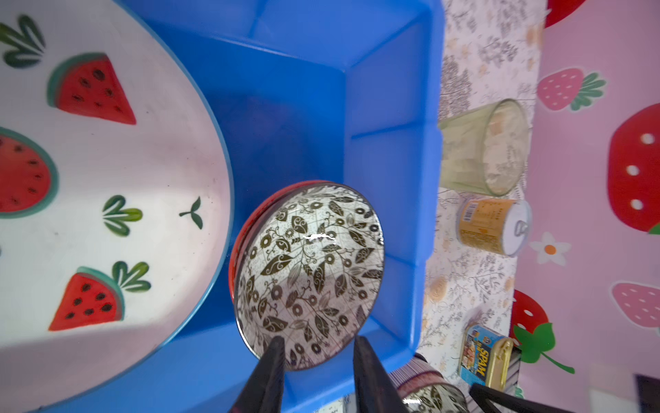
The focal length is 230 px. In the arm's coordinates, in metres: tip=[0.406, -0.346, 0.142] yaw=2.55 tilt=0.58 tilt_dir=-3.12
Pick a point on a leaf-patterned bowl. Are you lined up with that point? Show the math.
Leaf-patterned bowl: pixel (308, 255)
Going straight down, the gripper lands at: (260, 273)
Gap right in the image ≈ 0.043 m
Gap up in the image ≈ 0.004 m
Image right, in the arm's axes = (cos(yaw), sin(yaw)) = (cos(2.55), sin(2.55)) = (-0.830, 0.558)
Image up, in the arm's axes = (-sin(yaw), cos(yaw)) = (-0.558, -0.830)
Move = gap right · image right + gap up · image up = 0.043 · (-0.830, 0.558) + 0.004 · (-0.558, -0.830) = (-0.038, 0.021) m
New position = tip + move = (0.406, -0.346) + (-0.038, 0.021) = (0.368, -0.325) m
Length of the move = √((-0.038)² + 0.021²) = 0.043 m
Lined up (within 0.02 m)? 0.043 ≥ 0.02, so no
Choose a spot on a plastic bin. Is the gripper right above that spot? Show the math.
Plastic bin: pixel (317, 78)
Going straight down, the gripper lands at: (260, 273)
Gap right in the image ≈ 0.066 m
Gap up in the image ≈ 0.151 m
Image right, in the arm's axes = (cos(yaw), sin(yaw)) = (cos(2.55), sin(2.55)) = (-0.830, 0.558)
Image up, in the arm's axes = (-sin(yaw), cos(yaw)) = (-0.558, -0.830)
Move = gap right · image right + gap up · image up = 0.066 · (-0.830, 0.558) + 0.151 · (-0.558, -0.830) = (-0.139, -0.089) m
New position = tip + move = (0.406, -0.346) + (-0.139, -0.089) = (0.267, -0.435) m
Length of the move = √((-0.139)² + (-0.089)²) = 0.165 m
Lined up (within 0.02 m)? 0.165 ≥ 0.02, so no
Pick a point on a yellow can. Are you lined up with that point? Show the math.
Yellow can: pixel (493, 222)
Going straight down, the gripper lands at: (260, 273)
Gap right in the image ≈ 0.311 m
Gap up in the image ≈ 0.012 m
Image right, in the arm's axes = (cos(yaw), sin(yaw)) = (cos(2.55), sin(2.55)) = (-0.830, 0.558)
Image up, in the arm's axes = (-sin(yaw), cos(yaw)) = (-0.558, -0.830)
Move = gap right · image right + gap up · image up = 0.311 · (-0.830, 0.558) + 0.012 · (-0.558, -0.830) = (-0.265, 0.164) m
New position = tip + move = (0.406, -0.346) + (-0.265, 0.164) = (0.141, -0.182) m
Length of the move = √((-0.265)² + 0.164²) = 0.312 m
Lined up (within 0.02 m)? 0.312 ≥ 0.02, so no
